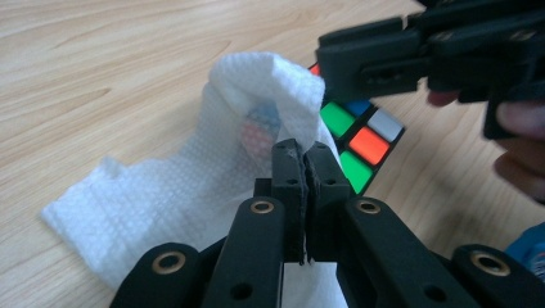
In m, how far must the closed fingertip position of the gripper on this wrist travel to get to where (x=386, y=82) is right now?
0.048

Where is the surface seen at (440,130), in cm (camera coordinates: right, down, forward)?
(14.0, -2.0, 23.2)

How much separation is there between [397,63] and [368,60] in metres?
0.011

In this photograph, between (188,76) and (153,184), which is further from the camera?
(188,76)

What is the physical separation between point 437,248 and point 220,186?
137 millimetres

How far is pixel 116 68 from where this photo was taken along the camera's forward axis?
0.177 m

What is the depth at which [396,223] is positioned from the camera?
53mm

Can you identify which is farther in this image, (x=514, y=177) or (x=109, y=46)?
(x=109, y=46)

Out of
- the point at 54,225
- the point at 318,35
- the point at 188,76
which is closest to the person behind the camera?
the point at 54,225

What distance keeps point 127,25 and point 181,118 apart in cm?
9.3

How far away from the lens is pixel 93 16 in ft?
0.647

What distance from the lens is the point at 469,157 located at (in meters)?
0.224

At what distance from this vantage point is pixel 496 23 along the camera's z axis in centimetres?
9.4

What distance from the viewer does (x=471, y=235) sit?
0.181 metres

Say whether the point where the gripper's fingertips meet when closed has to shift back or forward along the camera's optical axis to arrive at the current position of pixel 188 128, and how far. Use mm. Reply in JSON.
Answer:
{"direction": "forward", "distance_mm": 60}

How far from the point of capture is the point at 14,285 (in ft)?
0.354

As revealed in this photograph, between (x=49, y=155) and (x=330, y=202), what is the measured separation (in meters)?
0.144

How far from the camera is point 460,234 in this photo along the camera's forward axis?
17.9 centimetres

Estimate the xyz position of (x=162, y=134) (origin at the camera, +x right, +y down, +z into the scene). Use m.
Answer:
(-0.063, -0.012, 0.161)

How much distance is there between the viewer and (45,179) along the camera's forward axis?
0.131 meters

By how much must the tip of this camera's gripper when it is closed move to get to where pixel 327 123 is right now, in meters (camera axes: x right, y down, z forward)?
(0.019, -0.008, 0.012)

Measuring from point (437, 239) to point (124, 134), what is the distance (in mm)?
196

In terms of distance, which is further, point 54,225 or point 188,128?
point 188,128

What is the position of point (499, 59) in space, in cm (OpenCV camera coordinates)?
(7.1, -3.0, 8.7)

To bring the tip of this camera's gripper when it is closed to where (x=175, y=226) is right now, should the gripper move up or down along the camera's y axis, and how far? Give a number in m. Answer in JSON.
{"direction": "down", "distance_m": 0.037}

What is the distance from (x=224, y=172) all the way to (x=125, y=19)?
155mm

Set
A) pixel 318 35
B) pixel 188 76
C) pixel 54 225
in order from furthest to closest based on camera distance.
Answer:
1. pixel 318 35
2. pixel 188 76
3. pixel 54 225
